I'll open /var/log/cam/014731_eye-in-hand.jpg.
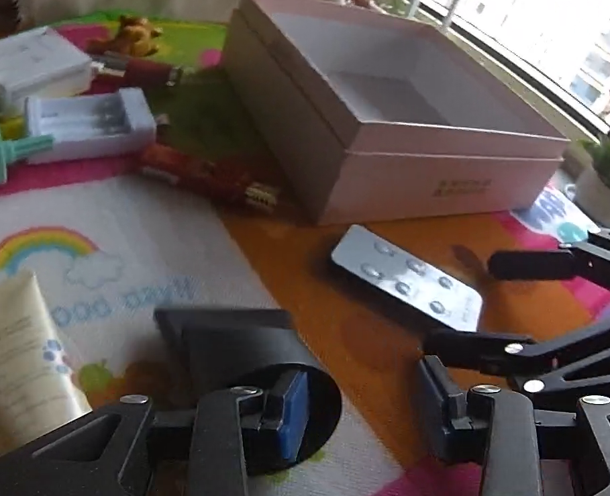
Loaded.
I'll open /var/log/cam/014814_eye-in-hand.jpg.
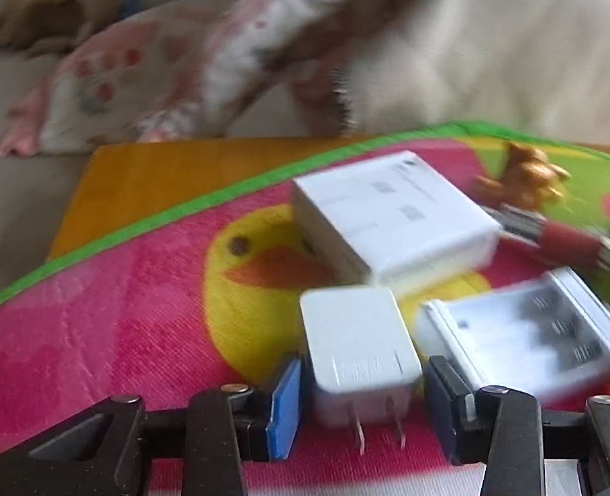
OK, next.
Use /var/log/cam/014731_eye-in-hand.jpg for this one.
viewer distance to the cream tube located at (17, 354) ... 15.2cm
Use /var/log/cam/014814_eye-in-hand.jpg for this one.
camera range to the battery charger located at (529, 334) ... 17.2cm
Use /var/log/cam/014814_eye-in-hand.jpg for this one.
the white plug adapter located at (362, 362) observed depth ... 13.6cm
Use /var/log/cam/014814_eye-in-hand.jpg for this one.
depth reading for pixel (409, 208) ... 21.1cm
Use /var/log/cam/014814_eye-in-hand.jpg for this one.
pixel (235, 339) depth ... 18.0cm
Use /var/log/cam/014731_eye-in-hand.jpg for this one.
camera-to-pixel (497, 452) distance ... 7.3cm
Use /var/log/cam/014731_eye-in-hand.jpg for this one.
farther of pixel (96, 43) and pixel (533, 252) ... pixel (96, 43)
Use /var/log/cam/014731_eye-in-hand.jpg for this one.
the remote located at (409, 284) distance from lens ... 25.4cm
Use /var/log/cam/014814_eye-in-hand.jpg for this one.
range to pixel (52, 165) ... 42.2cm
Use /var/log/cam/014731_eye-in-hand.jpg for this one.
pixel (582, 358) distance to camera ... 17.9cm
